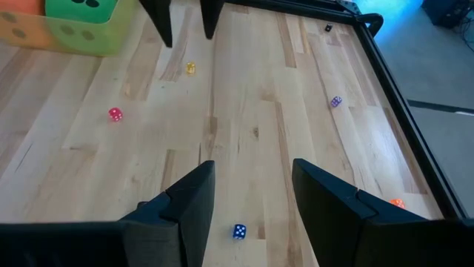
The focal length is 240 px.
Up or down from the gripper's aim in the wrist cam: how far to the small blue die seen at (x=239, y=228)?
Estimate: 5.7 inches down.
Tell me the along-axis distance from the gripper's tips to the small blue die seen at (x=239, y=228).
4.9 inches from the fingertips.
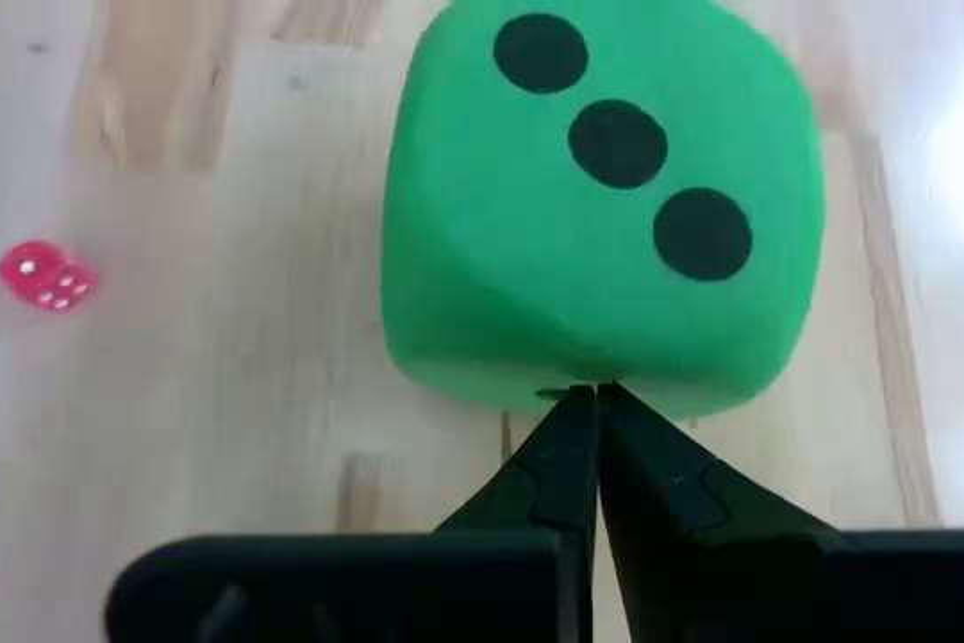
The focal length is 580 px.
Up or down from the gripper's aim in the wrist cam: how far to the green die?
Estimate: 1.6 inches up.
